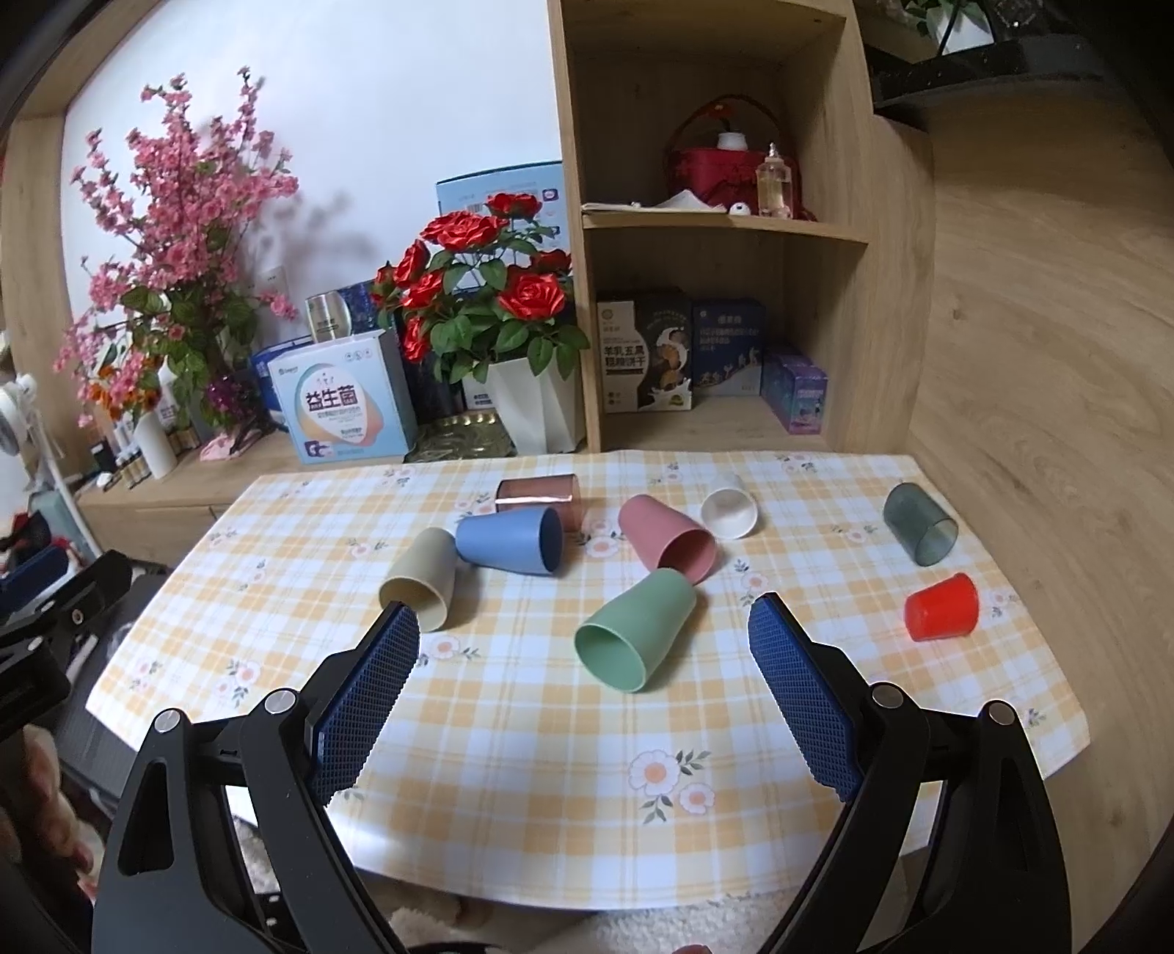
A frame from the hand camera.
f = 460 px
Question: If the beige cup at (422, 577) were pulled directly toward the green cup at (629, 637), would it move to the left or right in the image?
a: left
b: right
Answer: b: right

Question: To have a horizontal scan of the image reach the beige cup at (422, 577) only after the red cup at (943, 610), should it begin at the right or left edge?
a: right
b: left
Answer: a: right

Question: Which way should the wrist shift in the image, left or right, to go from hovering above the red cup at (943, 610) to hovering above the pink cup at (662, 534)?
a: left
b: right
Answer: a: left

